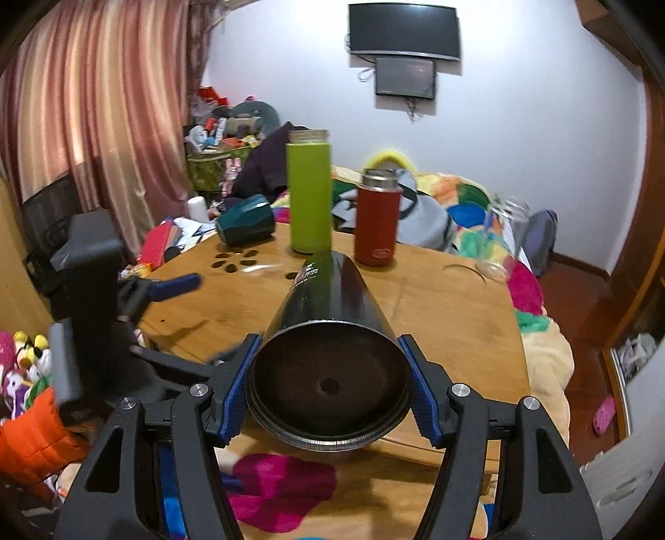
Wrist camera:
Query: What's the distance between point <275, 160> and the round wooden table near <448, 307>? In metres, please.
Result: Approximately 0.977 metres
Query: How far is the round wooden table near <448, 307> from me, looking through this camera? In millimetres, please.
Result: Approximately 281 millimetres
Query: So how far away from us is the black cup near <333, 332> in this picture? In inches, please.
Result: Approximately 3.6 inches
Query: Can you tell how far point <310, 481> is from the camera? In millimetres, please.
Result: Approximately 169 millimetres
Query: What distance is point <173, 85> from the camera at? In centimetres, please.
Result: Approximately 135.8 centimetres
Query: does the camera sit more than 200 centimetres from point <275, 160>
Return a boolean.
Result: False
